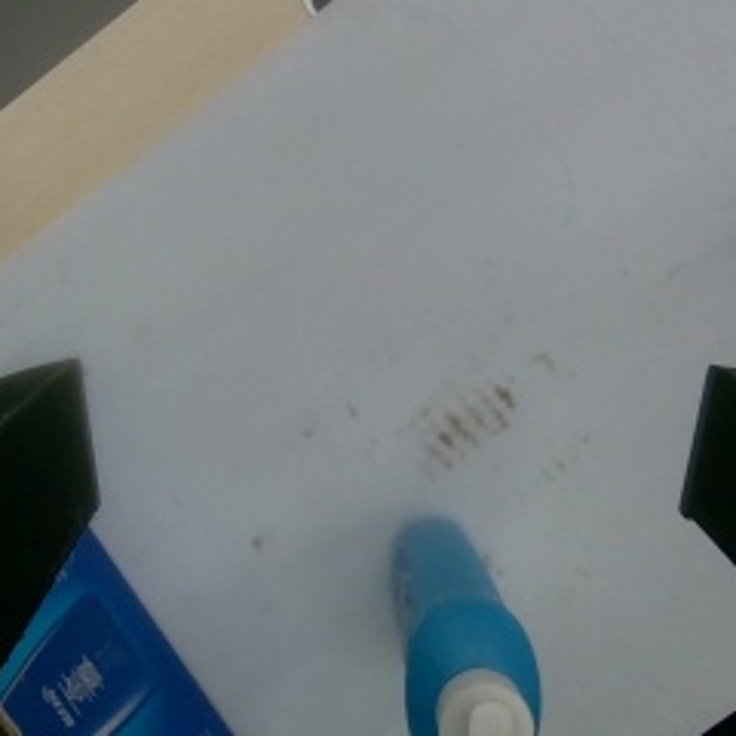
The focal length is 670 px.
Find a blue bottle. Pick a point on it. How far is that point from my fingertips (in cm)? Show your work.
Where the fingertips would meet: at (379, 412), depth ≈ 11.4 cm
Blue bottle: at (473, 697), depth ≈ 22.8 cm
Ahead = object depth - fingertip depth = 22.8 - 11.4 = 11.4 cm
Right of the fingertips ≈ 4.2 cm
Down from the fingertips ≈ 10.6 cm
Distance = √(ahead² + right² + down²) = √(11.4² + 4.2² + 10.6²) = 16.1 cm
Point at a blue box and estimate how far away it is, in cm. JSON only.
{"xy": [93, 679], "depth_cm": 34.3}
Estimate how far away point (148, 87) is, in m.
0.433
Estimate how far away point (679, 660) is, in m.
0.408
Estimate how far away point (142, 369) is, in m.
0.429
